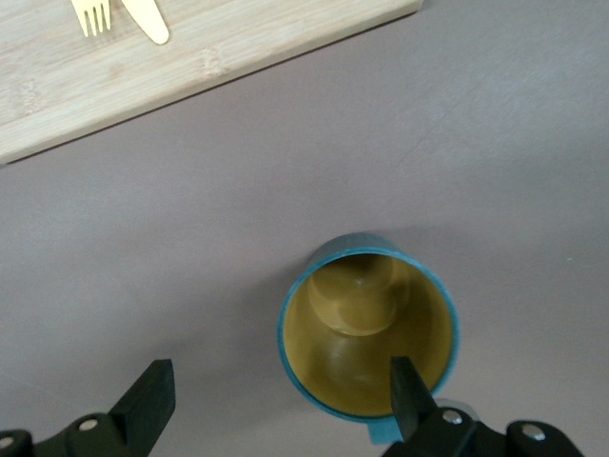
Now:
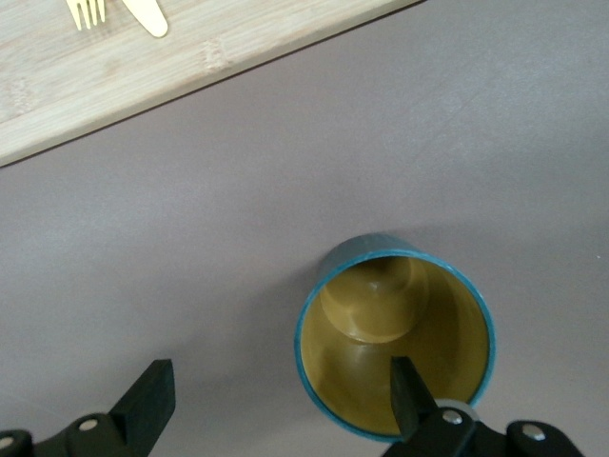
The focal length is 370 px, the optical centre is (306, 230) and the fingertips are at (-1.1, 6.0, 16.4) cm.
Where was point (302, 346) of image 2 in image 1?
[285, 335]
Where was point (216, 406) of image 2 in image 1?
[209, 392]
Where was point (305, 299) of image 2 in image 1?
[288, 291]
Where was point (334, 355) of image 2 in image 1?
[319, 346]
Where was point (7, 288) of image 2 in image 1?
[13, 278]
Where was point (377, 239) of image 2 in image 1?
[360, 238]
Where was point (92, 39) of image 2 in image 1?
[98, 44]
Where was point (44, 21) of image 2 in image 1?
[53, 27]
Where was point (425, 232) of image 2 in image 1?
[407, 233]
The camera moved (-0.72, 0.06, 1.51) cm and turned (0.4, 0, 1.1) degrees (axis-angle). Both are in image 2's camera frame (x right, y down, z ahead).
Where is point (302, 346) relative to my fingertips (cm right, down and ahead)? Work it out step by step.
In image 1: (285, 335)
Lens distortion: small
Without the rotation = (285, 335) rotated by (-0.4, 0, -1.1) degrees = (287, 338)
Shift in x = 287 - 302 = -15 px
Pixels from centre = 287 - 306 = -19 px
Depth = (focal length · move right - pixels from centre · move ahead) / shift = (370 · (-0.72) - (-19) · 1.51) / (-15) = (-266.4 - (-28.69)) / (-15) = -237.71 / (-15) = 15.8 cm
Right of the camera = (x - centre x) · depth / focal length = (302 - 306) · 15.8 / 370 = -0.2 cm
Down from the camera = (y - centre y) · depth / focal length = (346 - 230) · 15.8 / 370 = 5.0 cm
Offset = (right, down, depth) - fingertips = (-0.2, 5.0, 15.8) - (-1.1, 6.0, 16.4) = (0.9, -1.0, -0.6) cm
Between the fingers? maybe
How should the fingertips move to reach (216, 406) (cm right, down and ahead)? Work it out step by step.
In image 1: (209, 392)
Lens distortion: small
Without the rotation = (209, 392) rotated by (-0.4, 0, -1.1) degrees = (212, 397)
Shift in y = 397 - 406 = -9 px, too small to triangulate
Estimated depth ≈ 25.8 cm
Right of the camera ≈ -6.4 cm
Down from the camera ≈ 12.4 cm
Offset = (right, down, depth) - fingertips = (-6.4, 12.4, 25.8) - (-1.1, 6.0, 16.4) = (-5.3, 6.4, 9.4) cm
Between the fingers? no
